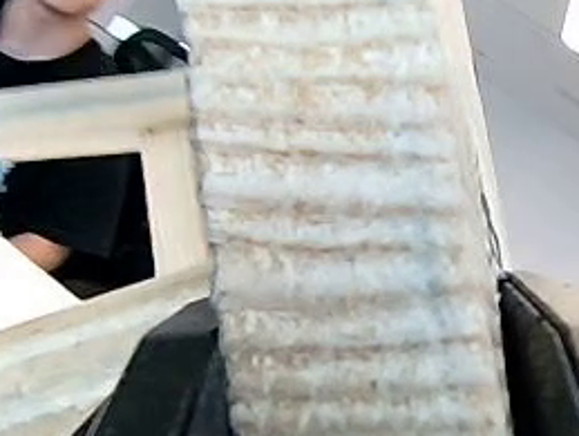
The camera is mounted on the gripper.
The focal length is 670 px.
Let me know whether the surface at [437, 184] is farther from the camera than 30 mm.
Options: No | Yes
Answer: Yes
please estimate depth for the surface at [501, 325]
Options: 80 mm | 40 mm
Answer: 80 mm
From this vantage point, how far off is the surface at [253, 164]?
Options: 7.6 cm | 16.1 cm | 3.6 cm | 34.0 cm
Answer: 7.6 cm
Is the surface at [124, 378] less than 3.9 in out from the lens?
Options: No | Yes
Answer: Yes
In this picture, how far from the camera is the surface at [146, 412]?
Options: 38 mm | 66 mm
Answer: 66 mm
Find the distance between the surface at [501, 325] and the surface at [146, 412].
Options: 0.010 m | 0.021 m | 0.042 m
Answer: 0.042 m
